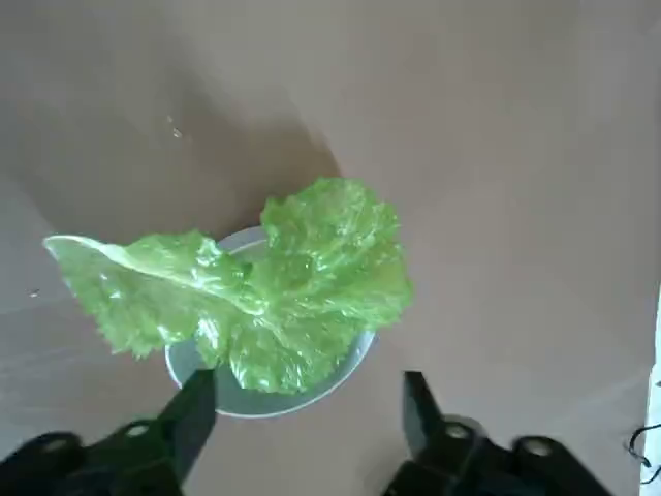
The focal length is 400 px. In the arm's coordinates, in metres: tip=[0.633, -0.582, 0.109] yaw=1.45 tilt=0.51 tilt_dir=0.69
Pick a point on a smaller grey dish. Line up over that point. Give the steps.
Smaller grey dish: at (234, 402)
Where the gripper would land: (299, 358)
Error right in the image ≈ -0.027 m
Error up in the image ≈ -0.067 m
Image right, in the arm's axes = (cos(yaw), sin(yaw)) = (cos(1.45), sin(1.45)) = (0.121, 0.993)
Image up, in the arm's axes = (-sin(yaw), cos(yaw)) = (-0.993, 0.121)
Move = error right × image right + error up × image up = -0.027 × (0.121, 0.993) + (-0.067) × (-0.993, 0.121) = (0.063, -0.035) m
New position = tip + move = (0.633, -0.582) + (0.063, -0.035) = (0.696, -0.617) m
Length of the move = √(0.063² + (-0.035)²) = 0.072 m
Lined up before the move (within 0.02 m)? 0.072 ≥ 0.02, so no
